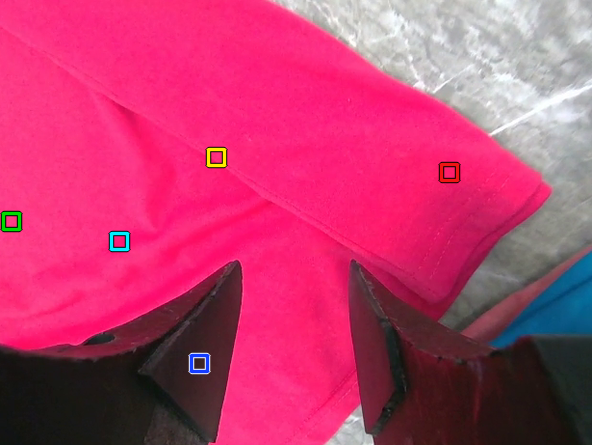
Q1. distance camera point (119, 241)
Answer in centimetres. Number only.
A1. 21.1

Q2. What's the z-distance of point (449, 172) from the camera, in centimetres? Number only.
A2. 17.1

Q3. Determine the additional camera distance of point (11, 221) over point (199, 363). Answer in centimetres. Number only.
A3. 12.3

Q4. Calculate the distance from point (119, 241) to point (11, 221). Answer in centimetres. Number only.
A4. 6.4

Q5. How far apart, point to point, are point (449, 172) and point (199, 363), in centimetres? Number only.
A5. 13.5

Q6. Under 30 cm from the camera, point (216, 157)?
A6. Yep

